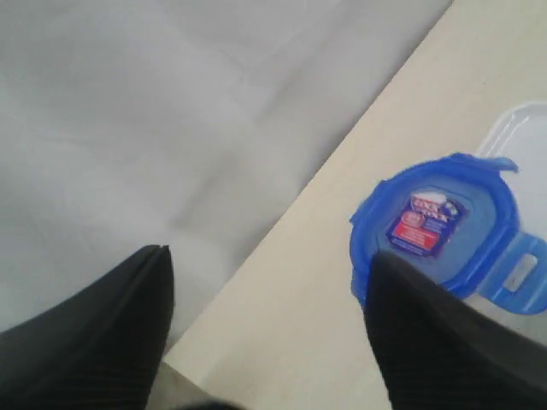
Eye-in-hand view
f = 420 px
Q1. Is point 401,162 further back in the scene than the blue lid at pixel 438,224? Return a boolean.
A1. true

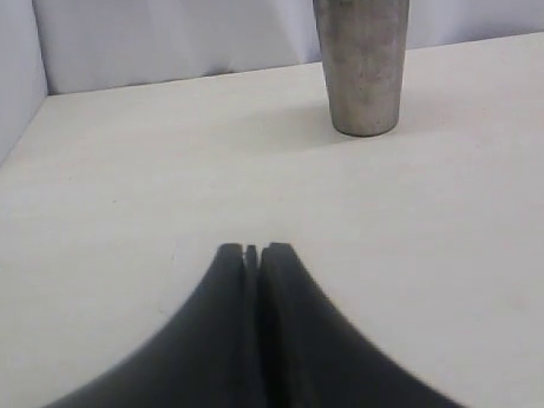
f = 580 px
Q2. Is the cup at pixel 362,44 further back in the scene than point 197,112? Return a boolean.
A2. false

